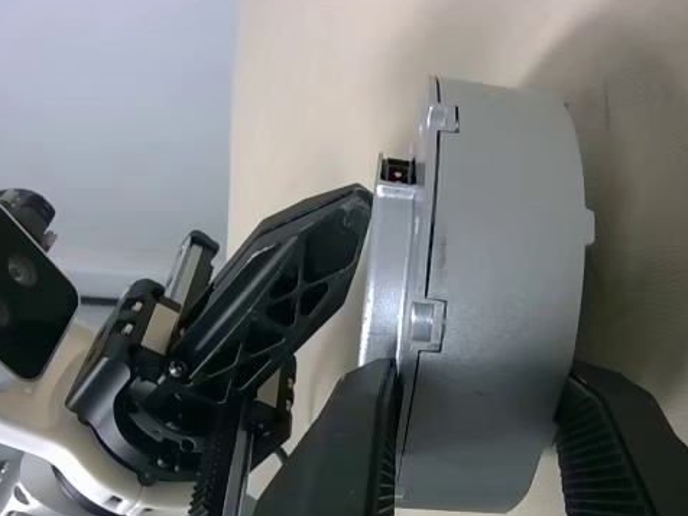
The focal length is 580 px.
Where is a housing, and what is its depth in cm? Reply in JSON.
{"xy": [508, 258], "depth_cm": 8.3}
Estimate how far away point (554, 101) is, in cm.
9.8
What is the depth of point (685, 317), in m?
0.10
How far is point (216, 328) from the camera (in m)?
0.14
